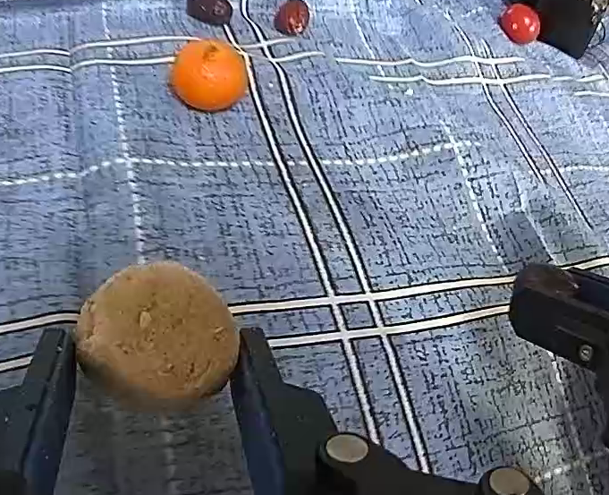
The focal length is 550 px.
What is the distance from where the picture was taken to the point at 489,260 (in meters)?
0.24

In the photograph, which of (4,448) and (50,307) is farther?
(50,307)

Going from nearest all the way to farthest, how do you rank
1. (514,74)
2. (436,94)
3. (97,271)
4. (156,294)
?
1. (156,294)
2. (97,271)
3. (436,94)
4. (514,74)

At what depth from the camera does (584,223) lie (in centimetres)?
27.4

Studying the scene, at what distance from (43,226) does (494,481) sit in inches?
7.14

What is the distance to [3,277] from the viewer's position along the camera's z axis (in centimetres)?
17.6

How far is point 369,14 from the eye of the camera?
0.33m

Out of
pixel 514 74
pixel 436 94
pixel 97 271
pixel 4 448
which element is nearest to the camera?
pixel 4 448

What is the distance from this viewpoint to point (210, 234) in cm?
21.1

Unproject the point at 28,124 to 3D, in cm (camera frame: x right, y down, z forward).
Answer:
(-12.2, -5.5, 21.9)

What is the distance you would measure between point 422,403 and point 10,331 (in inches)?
5.83

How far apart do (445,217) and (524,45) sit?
208 mm

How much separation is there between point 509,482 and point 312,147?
0.20m

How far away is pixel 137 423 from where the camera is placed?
0.16 metres

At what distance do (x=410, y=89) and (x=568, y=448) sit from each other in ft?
0.67

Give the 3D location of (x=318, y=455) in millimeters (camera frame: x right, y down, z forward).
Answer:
(3, 31, 80)

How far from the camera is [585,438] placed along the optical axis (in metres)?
0.20

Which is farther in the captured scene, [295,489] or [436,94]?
[436,94]

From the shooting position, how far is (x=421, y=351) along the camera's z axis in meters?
0.21

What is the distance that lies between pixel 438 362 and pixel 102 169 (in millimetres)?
156

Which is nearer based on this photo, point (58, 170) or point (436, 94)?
point (58, 170)

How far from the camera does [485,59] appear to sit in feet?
1.08

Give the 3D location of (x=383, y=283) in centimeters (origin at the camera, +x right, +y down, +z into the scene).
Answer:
(3.2, 1.4, 22.0)
